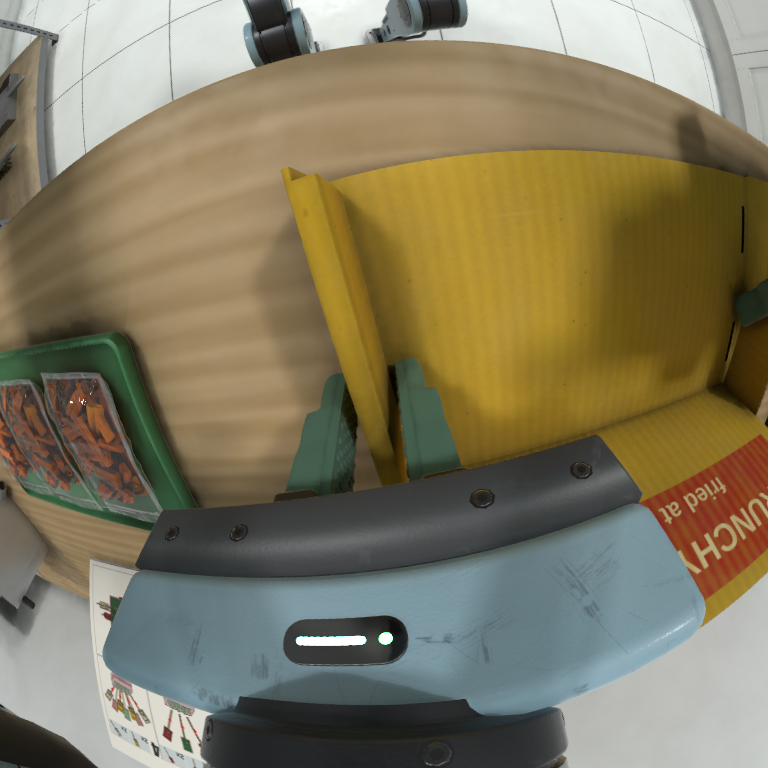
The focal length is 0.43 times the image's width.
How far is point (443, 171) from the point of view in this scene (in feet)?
0.369

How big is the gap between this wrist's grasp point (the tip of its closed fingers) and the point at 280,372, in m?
0.048

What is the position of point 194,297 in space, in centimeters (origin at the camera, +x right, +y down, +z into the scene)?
(-9.1, -4.1, 13.7)

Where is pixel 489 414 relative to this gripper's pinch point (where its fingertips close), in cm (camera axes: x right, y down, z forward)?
(6.0, 1.6, 1.9)

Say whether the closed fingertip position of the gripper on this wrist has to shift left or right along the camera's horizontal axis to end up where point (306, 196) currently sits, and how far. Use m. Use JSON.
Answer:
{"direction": "left", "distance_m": 0.017}

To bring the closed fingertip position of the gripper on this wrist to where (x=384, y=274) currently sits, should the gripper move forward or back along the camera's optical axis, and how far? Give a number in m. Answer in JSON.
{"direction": "back", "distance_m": 0.019}

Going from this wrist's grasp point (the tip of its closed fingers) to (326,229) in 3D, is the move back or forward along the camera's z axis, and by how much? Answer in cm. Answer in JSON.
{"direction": "back", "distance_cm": 7.2}

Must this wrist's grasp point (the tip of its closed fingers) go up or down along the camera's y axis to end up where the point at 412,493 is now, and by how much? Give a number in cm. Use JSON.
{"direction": "down", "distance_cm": 2.1}

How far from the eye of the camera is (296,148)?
0.355 ft

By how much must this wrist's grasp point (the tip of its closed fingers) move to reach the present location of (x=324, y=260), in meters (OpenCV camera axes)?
(-0.012, -0.034, -0.068)

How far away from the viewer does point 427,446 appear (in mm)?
91

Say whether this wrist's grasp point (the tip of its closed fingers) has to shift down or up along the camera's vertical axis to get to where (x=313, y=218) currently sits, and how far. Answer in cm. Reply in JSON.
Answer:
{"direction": "up", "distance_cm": 4.4}

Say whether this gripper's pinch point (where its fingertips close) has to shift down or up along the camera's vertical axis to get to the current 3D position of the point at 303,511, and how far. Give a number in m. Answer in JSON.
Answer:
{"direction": "down", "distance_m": 0.026}

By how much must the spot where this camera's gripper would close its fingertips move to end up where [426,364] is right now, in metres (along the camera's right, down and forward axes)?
(0.024, -0.010, 0.003)

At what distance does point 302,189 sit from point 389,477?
103 millimetres

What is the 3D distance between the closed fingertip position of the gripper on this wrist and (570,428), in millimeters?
124

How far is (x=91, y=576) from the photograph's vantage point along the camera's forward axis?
268mm

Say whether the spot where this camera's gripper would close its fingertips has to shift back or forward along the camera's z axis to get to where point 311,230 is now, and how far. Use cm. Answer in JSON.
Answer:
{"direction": "back", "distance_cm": 7.2}
